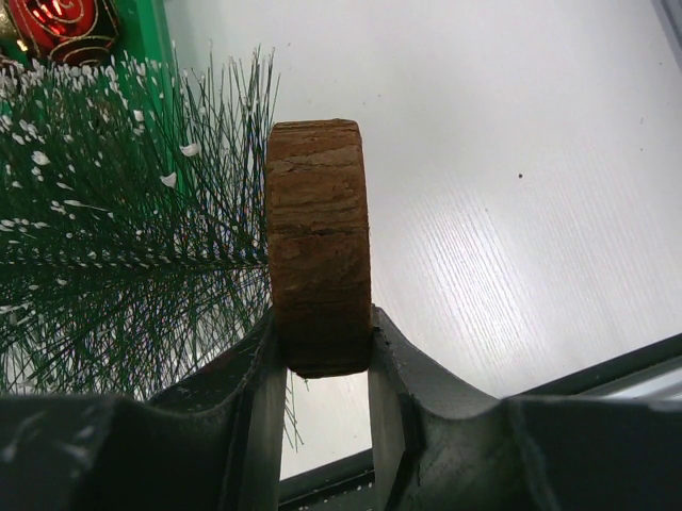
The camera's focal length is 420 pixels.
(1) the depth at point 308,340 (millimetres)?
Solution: 117 mm
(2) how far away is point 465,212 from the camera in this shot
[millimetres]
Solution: 354 mm
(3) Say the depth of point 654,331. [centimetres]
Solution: 34.3 cm
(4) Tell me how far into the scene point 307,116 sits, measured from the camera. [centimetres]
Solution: 36.3 cm
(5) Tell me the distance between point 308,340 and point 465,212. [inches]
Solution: 10.6 in
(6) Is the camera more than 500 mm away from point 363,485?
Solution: No
